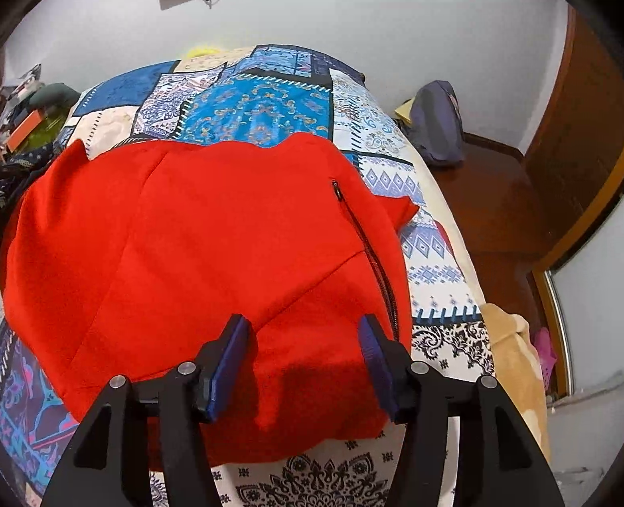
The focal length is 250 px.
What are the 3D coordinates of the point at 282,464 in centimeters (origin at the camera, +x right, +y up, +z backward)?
(-1.6, -12.4, -10.4)

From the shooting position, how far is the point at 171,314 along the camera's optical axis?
11.2 centimetres

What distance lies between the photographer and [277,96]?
0.31 m

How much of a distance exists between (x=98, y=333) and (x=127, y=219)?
0.08 meters

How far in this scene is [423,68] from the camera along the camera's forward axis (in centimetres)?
91.4

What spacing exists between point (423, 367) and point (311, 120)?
0.33 m

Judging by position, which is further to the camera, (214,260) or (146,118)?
(146,118)

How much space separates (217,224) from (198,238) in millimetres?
15

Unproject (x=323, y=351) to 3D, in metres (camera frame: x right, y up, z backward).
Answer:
(0.006, -0.047, -0.112)

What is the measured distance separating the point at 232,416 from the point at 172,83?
0.61m

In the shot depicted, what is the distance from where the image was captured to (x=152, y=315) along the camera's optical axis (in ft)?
0.36

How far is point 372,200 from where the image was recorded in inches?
6.87

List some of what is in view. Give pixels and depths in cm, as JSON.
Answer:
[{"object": "wooden floor", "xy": [497, 203], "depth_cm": 97.3}, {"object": "red garment", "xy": [190, 243], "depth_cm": 13.3}, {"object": "black zipper", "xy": [366, 243], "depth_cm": 15.1}, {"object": "bedspread", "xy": [261, 107], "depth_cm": 30.0}, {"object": "grey bag", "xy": [437, 123], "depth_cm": 96.5}]

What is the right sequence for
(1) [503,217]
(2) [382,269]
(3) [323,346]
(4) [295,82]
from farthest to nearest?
(1) [503,217] → (4) [295,82] → (2) [382,269] → (3) [323,346]

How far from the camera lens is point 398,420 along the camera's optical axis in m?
0.06

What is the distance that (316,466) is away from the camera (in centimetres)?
10.3

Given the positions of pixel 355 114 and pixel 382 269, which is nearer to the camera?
pixel 382 269

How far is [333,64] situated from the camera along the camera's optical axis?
44.6cm
